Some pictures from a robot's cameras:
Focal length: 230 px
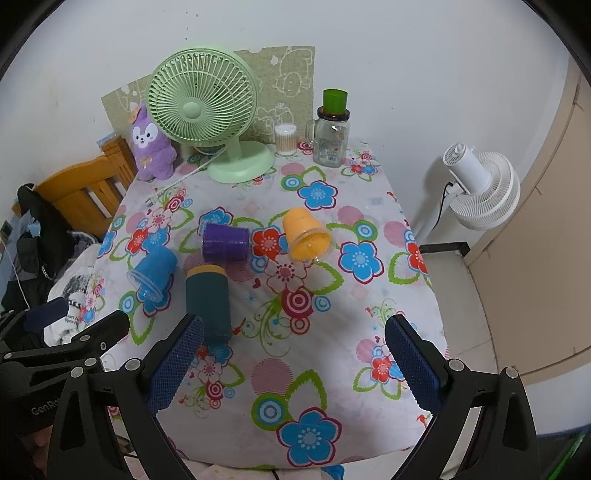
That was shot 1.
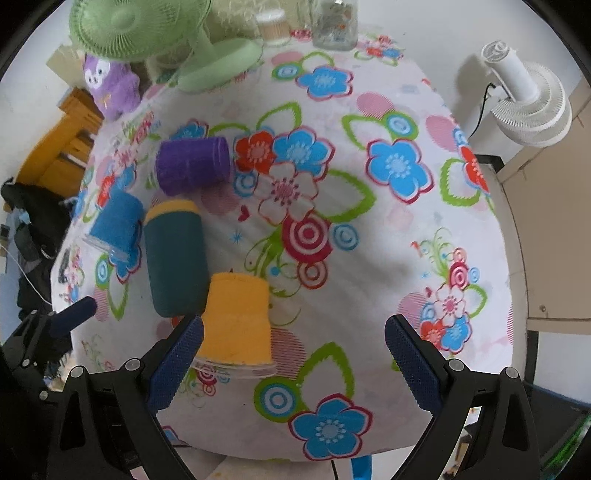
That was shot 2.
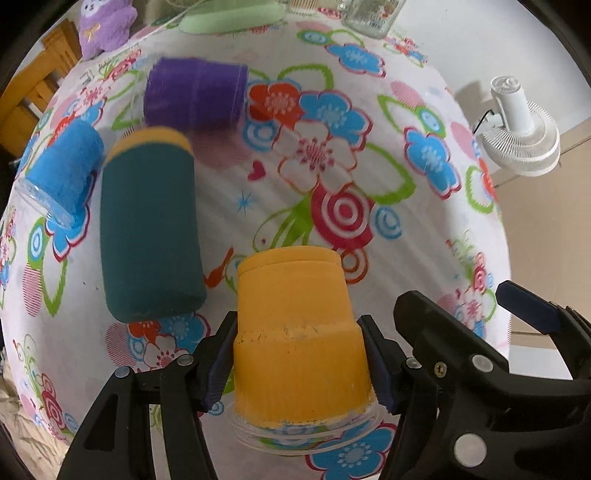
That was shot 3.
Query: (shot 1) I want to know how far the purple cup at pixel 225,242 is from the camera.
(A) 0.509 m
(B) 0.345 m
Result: (B) 0.345 m
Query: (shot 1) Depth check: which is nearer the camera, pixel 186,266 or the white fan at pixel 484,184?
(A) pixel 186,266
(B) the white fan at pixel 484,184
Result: (A) pixel 186,266
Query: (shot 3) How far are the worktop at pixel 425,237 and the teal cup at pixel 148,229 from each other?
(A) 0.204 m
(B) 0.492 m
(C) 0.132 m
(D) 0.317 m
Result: (A) 0.204 m
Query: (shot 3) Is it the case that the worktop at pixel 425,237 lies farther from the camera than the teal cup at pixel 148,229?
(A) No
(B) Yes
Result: (B) Yes
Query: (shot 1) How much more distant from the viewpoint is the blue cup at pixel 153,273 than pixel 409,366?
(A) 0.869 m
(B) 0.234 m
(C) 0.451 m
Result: (B) 0.234 m
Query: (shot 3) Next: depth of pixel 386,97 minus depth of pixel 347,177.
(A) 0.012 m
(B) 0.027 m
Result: (B) 0.027 m
